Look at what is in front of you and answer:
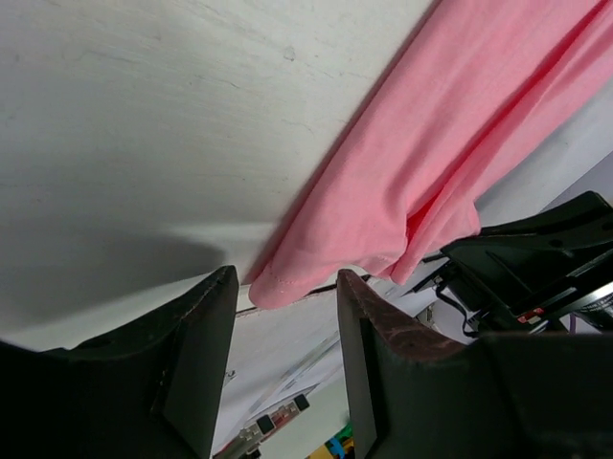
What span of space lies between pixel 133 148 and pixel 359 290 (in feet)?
0.240

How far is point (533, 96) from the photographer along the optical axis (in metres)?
0.174

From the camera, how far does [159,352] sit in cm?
7.2

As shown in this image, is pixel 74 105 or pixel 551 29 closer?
pixel 74 105

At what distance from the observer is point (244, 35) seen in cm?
8.0

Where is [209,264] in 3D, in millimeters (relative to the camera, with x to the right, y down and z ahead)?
(-35, 12, 146)

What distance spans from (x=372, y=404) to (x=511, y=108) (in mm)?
164

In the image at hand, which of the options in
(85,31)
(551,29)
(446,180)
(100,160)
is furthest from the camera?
(446,180)

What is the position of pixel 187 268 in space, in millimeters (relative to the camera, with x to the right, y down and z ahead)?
(-42, 13, 139)

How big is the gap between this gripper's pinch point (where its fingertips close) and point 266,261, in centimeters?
2.7

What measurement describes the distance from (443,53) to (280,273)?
104 mm

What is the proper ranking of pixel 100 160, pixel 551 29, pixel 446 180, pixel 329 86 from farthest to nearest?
pixel 446 180, pixel 551 29, pixel 329 86, pixel 100 160

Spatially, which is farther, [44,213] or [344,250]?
[344,250]

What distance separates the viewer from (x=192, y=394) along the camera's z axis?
0.092 metres

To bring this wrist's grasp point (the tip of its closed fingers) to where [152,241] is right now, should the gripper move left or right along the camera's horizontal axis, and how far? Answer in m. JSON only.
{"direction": "left", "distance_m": 0.040}

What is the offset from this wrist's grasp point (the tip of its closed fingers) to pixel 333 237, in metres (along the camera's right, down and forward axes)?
(0.020, -0.015, 0.012)

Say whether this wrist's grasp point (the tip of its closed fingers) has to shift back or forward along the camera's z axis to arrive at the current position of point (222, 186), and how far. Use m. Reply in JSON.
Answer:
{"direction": "back", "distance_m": 0.035}

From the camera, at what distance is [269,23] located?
8.0cm

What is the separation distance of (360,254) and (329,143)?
7.3 centimetres

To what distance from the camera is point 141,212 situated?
0.103 meters

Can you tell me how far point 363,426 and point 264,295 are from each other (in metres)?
0.095

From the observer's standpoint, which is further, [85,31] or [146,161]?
[146,161]

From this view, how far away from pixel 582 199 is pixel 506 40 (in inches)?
8.73

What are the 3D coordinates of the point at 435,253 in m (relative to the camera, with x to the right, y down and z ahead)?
(0.150, 0.023, 0.415)

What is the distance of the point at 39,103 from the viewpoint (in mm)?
67

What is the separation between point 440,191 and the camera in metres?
0.212

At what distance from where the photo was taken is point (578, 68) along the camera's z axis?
179 mm
